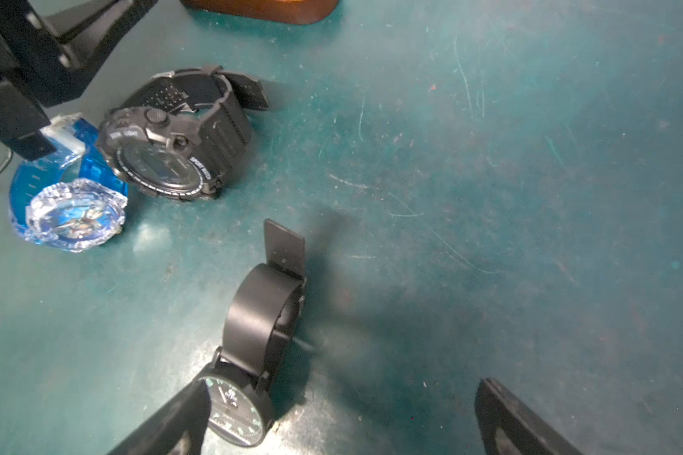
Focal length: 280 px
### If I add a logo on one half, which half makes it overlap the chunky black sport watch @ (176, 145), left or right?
left

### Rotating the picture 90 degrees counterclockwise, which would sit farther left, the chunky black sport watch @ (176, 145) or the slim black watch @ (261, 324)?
the chunky black sport watch

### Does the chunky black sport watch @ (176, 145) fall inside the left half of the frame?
yes

